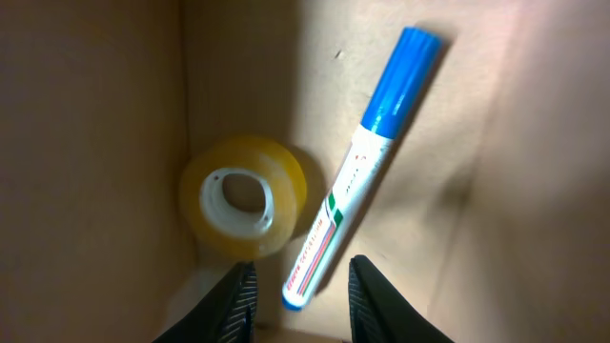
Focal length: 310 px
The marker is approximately 0.014 m in width.
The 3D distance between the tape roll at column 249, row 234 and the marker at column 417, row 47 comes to 0.109 m.
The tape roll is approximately 0.057 m in width.
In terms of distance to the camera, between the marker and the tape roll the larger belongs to the tape roll.
